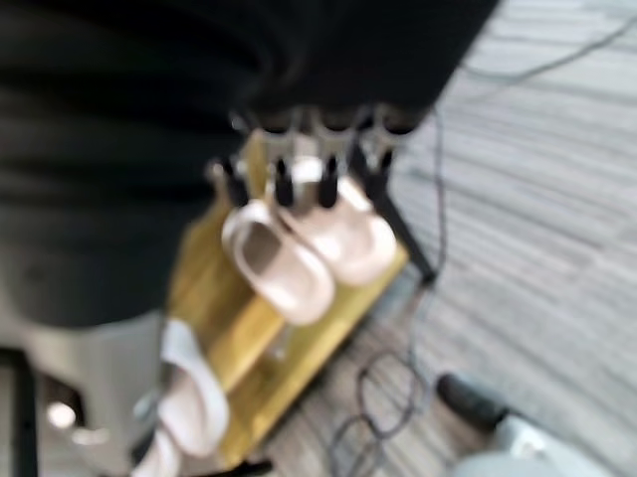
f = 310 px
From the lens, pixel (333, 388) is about 69.1 cm away.
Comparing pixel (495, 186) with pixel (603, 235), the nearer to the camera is pixel (603, 235).
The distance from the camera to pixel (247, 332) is 47.1 cm.
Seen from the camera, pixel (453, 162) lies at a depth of 76.4 cm.
